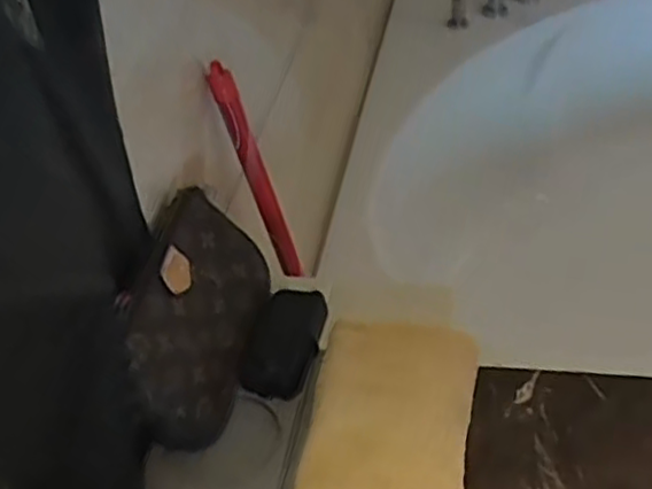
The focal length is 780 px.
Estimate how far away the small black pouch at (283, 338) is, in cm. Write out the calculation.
Edge pixels: (305, 291), (263, 397)
True span ≈ 9.8 cm
Span in pixels = √((305 − 263)² + (397 − 291)²) = 114 px
Depth = focal length × true span ÷ span in pixels = 780 × 9.8 ÷ 114 = 67.1 cm
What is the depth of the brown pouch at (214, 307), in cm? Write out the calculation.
Edge pixels: (226, 215), (154, 440)
True span ≈ 19.2 cm
Span in pixels = √((226 − 154)² + (440 − 215)²) = 236 px
Depth = focal length × true span ÷ span in pixels = 780 × 19.2 ÷ 236 = 63.5 cm
